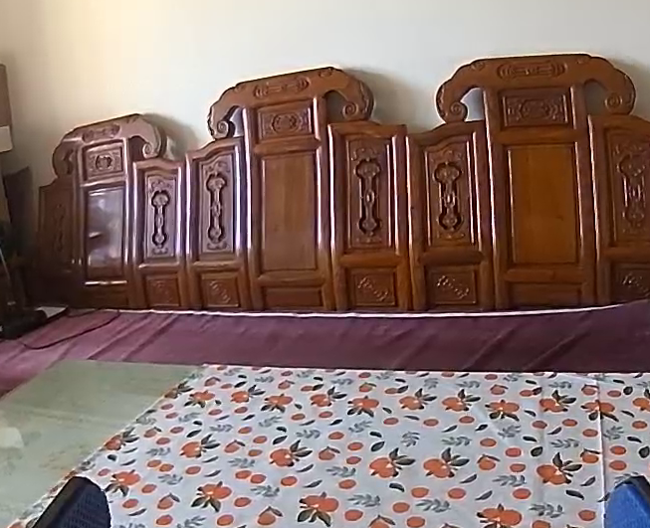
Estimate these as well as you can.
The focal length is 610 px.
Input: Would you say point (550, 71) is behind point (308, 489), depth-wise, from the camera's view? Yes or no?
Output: yes
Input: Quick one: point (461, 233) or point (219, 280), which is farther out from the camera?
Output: point (219, 280)
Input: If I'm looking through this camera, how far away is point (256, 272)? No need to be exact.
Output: 1.8 m
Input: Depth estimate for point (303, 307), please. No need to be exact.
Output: 1.7 m
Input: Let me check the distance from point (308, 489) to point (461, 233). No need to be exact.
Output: 1.0 m
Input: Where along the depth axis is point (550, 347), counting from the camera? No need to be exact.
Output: 1.2 m
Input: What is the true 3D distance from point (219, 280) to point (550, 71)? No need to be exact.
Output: 1.1 m
